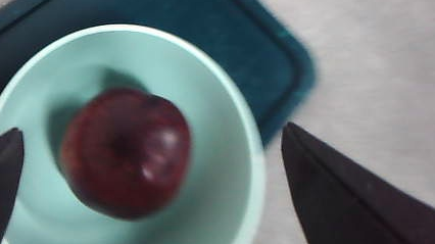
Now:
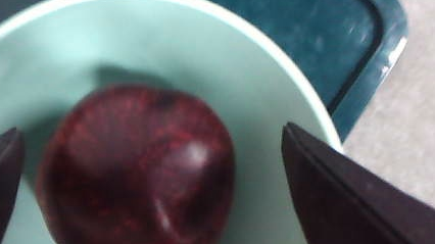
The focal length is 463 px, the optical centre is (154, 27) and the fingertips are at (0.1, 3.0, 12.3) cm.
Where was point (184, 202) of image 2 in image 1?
[160, 162]
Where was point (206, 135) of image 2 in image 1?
[176, 125]
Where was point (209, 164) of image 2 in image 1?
[178, 142]
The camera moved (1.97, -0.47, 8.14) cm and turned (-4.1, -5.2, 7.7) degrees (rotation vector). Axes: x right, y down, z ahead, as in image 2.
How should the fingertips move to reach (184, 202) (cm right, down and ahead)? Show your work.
Same point in image 1: (160, 162)
Lens distortion: small
With the camera's turn undone = (160, 162) rotated by (4.1, 5.2, -7.7) degrees = (217, 123)
Shift in y = 123 - 202 = -79 px
Pixels from centre = 123 - 27 = 96 px
Depth = (focal length × move down - pixels from centre × move ahead) / shift = (463 × (-0.47) - 96 × 8.14) / (-79) = (-217.61 - 781.44) / (-79) = -999.05 / (-79) = 12.6 cm
Right of the camera = (x - centre x) × depth / focal length = (184 - 154) × 12.6 / 463 = 0.8 cm
Down from the camera = (y - centre y) × depth / focal length = (202 - 27) × 12.6 / 463 = 4.8 cm
Offset = (right, down, depth) - fingertips = (0.8, 4.8, 12.6) - (0.1, 3.0, 12.3) = (0.7, 1.8, 0.3) cm
Between the fingers? maybe
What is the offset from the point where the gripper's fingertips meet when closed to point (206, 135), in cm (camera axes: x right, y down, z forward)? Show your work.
Same point in image 1: (176, 125)
Lens distortion: small
With the camera's turn undone = (176, 125) rotated by (4.1, 5.2, -7.7) degrees = (229, 85)
Shift in y = 85 - 135 = -50 px
Pixels from centre = 85 - 27 = 58 px
Depth = (focal length × move down - pixels from centre × move ahead) / shift = (463 × (-0.47) - 58 × 8.14) / (-50) = (-217.61 - 472.12) / (-50) = -689.73 / (-50) = 13.8 cm
Right of the camera = (x - centre x) × depth / focal length = (206 - 154) × 13.8 / 463 = 1.5 cm
Down from the camera = (y - centre y) × depth / focal length = (135 - 27) × 13.8 / 463 = 3.2 cm
Offset = (right, down, depth) - fingertips = (1.5, 3.2, 13.8) - (0.1, 3.0, 12.3) = (1.4, 0.2, 1.5) cm
Between the fingers? maybe
